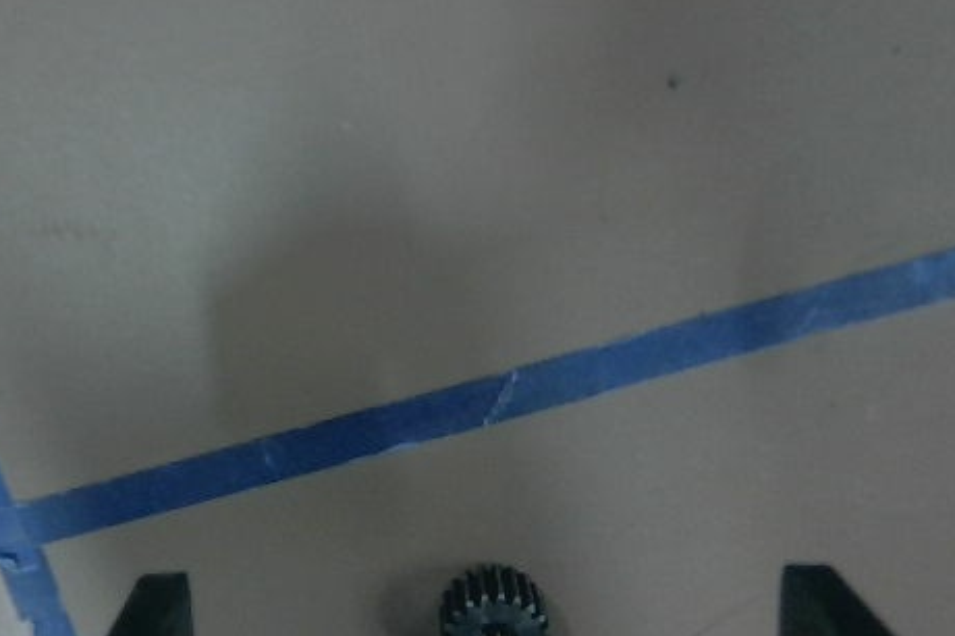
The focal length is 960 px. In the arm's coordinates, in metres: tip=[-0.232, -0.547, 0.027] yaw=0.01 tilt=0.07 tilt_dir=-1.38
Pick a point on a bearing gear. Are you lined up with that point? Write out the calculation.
Bearing gear: pixel (493, 614)
Going straight down, the gripper lands at: (464, 499)
Offset right in the picture ≈ 0.005 m
Offset up in the picture ≈ -0.021 m
Picture right, in the arm's axes = (cos(yaw), sin(yaw)) = (cos(0.01), sin(0.01)) = (1.000, 0.010)
Picture up, in the arm's axes = (-sin(yaw), cos(yaw)) = (-0.010, 1.000)
Move = offset right × picture right + offset up × picture up = 0.005 × (1.000, 0.010) + (-0.021) × (-0.010, 1.000) = (0.005, -0.021) m
Target = tip + move = (-0.232, -0.547) + (0.005, -0.021) = (-0.227, -0.568) m
Length of the move = √(0.005² + (-0.021)²) = 0.022 m
Lined up (within 0.02 m)? 0.022 ≥ 0.02, so no
